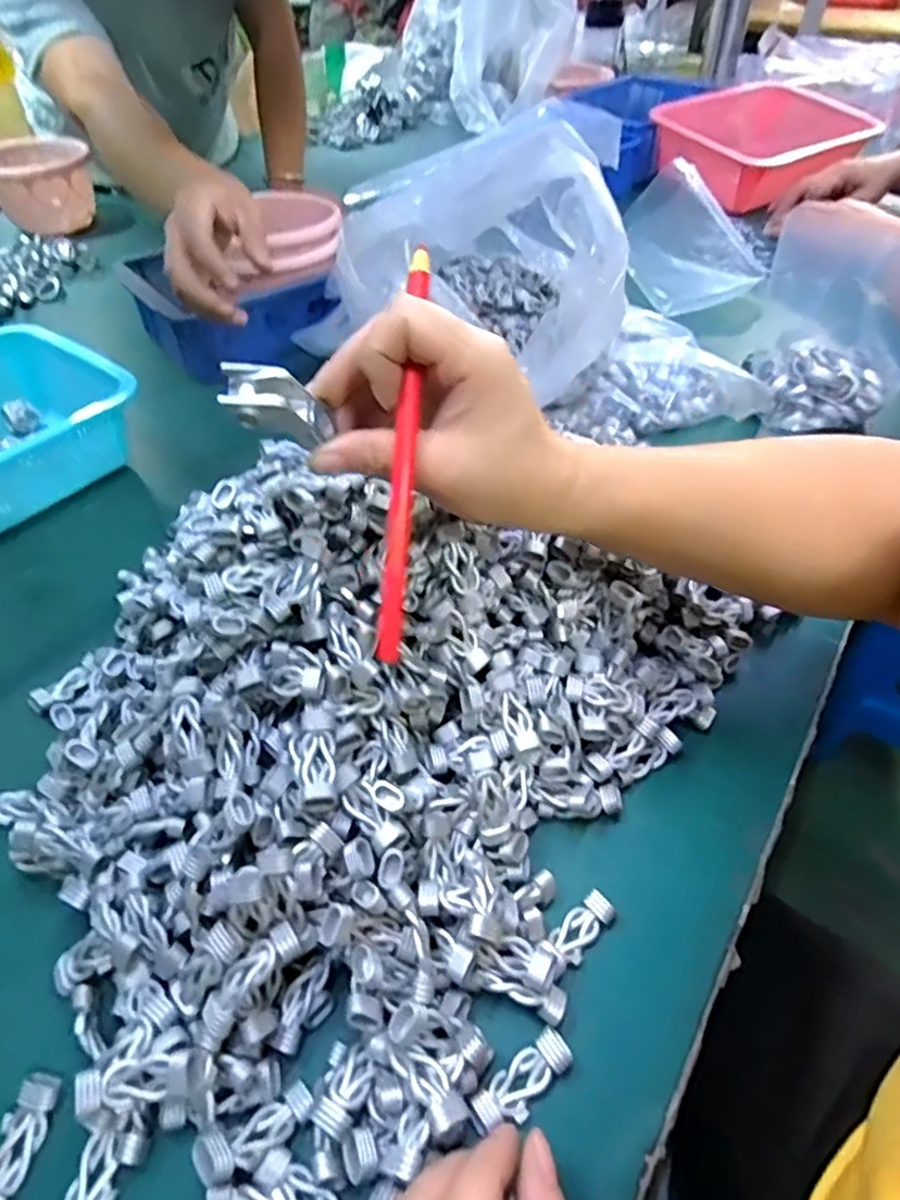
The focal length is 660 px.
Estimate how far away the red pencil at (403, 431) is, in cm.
26.7
